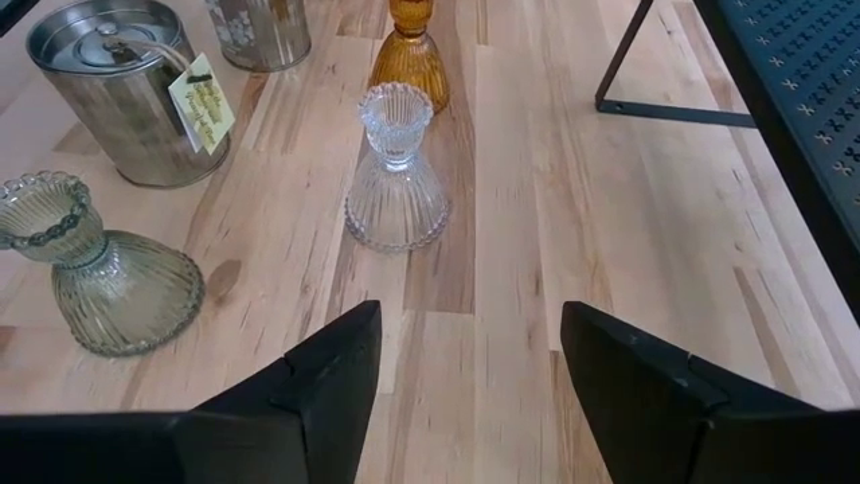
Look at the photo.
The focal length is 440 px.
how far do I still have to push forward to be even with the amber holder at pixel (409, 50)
around 0.267 m
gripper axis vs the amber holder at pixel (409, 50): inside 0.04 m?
nope
